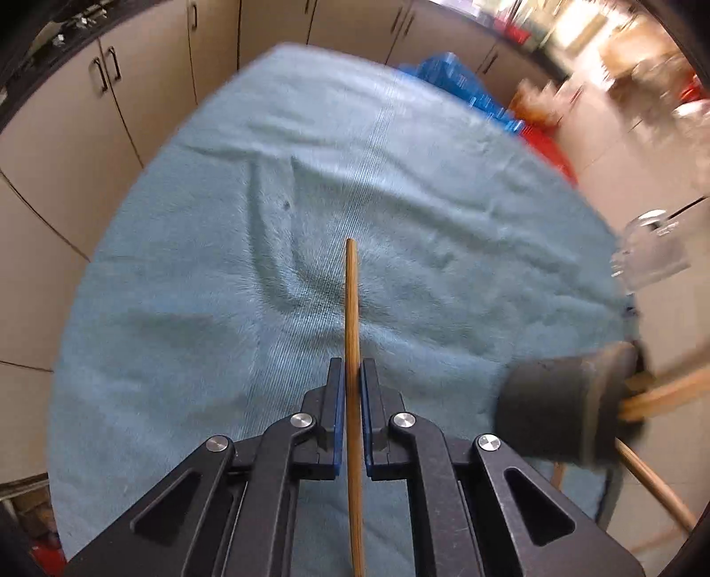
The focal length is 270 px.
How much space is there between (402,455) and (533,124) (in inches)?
44.66

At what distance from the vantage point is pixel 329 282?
6.19 inches

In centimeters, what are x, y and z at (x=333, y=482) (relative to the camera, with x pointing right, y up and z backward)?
(-1.1, -10.2, -12.4)

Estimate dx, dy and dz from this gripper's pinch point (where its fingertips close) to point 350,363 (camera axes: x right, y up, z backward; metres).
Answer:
(-0.001, 0.005, 0.011)

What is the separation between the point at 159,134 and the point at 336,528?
3.861ft

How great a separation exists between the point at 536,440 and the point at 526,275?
143 millimetres

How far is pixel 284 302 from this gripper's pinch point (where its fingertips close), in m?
0.05

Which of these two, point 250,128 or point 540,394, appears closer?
point 540,394

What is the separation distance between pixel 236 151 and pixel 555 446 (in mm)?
283

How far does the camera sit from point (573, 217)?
27.5cm

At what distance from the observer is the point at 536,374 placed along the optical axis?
0.461 ft

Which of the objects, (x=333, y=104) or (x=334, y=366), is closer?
(x=334, y=366)

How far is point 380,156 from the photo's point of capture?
0.20 metres

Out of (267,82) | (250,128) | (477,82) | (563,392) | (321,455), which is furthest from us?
(477,82)

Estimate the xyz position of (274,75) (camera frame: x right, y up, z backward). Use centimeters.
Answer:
(-8.1, 22.9, -20.7)

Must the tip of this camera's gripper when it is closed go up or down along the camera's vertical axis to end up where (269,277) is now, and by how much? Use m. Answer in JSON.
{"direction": "up", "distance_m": 0.045}

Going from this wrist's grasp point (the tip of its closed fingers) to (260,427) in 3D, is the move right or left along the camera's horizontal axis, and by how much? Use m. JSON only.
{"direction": "left", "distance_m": 0.048}

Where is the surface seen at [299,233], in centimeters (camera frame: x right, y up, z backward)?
(-3.3, 3.8, -16.1)

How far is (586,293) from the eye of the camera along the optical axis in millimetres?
234

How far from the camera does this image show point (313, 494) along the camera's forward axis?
119mm

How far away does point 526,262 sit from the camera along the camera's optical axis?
0.21 meters

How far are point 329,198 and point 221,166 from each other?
0.269 feet

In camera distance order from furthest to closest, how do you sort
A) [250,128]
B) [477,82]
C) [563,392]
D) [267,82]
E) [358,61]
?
[477,82]
[358,61]
[267,82]
[250,128]
[563,392]

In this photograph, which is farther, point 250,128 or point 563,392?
point 250,128

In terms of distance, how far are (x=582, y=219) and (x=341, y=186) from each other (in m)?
0.36

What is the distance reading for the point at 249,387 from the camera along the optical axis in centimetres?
12.9

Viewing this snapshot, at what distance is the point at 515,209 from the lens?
0.755ft
